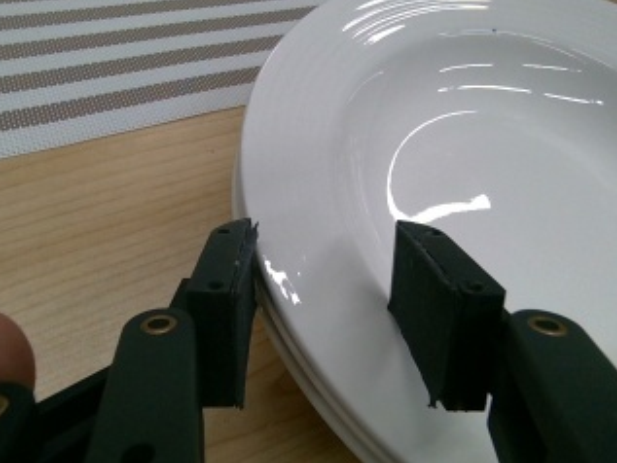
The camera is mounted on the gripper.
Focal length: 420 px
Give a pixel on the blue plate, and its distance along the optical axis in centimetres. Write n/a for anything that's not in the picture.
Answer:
n/a
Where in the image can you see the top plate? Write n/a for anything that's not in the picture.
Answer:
(499,144)
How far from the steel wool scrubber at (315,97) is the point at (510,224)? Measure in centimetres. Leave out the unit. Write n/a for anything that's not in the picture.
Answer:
n/a
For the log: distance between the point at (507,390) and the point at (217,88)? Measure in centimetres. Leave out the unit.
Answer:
18.1
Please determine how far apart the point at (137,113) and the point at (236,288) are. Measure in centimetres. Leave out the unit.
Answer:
14.2
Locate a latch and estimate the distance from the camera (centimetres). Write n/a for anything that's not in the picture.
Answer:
n/a
